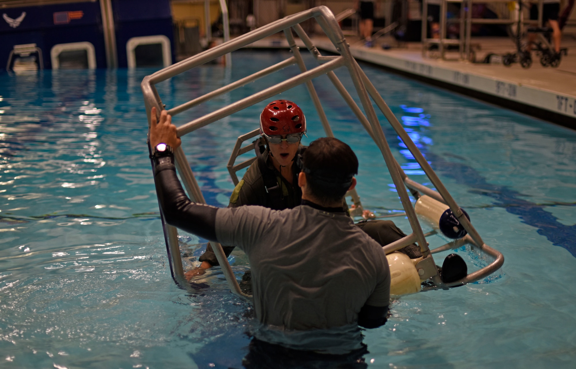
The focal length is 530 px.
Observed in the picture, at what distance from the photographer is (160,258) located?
413 cm

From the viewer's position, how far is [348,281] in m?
2.24

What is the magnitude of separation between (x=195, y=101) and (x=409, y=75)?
43.9ft

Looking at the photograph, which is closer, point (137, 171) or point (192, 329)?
point (192, 329)

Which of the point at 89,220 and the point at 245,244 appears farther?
the point at 89,220

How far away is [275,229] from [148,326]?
50.7 inches

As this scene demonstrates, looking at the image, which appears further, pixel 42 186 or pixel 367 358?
pixel 42 186

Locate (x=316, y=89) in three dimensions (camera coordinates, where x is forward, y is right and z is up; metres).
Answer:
(13.48, 0.73, 2.40)

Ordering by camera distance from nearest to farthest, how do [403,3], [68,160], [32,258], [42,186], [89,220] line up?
1. [32,258]
2. [89,220]
3. [42,186]
4. [68,160]
5. [403,3]

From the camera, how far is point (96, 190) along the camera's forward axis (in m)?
5.89

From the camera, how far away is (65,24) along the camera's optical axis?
1616cm

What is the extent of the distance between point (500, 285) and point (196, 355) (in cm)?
216

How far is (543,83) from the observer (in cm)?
948

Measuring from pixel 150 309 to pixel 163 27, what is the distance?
14805mm

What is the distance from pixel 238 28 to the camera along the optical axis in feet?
90.8

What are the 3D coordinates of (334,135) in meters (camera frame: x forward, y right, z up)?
(8.38, 0.74, 0.77)

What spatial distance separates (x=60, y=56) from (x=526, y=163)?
48.1 ft

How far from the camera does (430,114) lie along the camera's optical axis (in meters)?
10.3

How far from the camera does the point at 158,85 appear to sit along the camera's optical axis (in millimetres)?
13289

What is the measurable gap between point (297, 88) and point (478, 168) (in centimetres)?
849

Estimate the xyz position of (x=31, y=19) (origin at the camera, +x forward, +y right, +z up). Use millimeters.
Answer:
(15992, -7712, 4975)

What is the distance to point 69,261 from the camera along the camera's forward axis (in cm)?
407

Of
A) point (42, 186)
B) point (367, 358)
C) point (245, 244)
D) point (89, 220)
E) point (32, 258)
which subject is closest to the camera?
point (245, 244)
